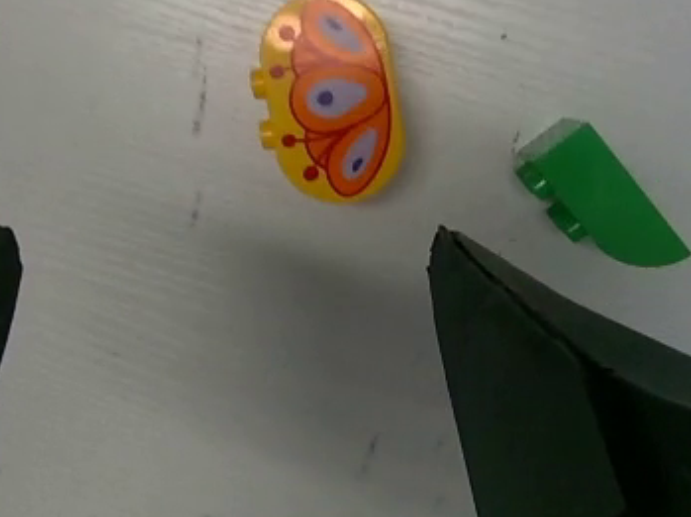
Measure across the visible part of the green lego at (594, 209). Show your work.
True size ≈ 2.5 cm
Opposite edges: (566, 232), (632, 181)
Size in the image = √((632 − 566)² + (232 − 181)²) = 83 px
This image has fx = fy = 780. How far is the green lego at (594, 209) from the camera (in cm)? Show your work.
Depth = focal length × true size / size in the image = 780 × 2.5 / 83 = 23.5 cm
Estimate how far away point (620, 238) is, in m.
0.222
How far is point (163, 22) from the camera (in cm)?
27.3
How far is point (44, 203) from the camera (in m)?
0.288
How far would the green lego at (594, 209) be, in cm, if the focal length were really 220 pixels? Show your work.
Depth = focal length × true size / size in the image = 220 × 2.5 / 83 = 6.6 cm
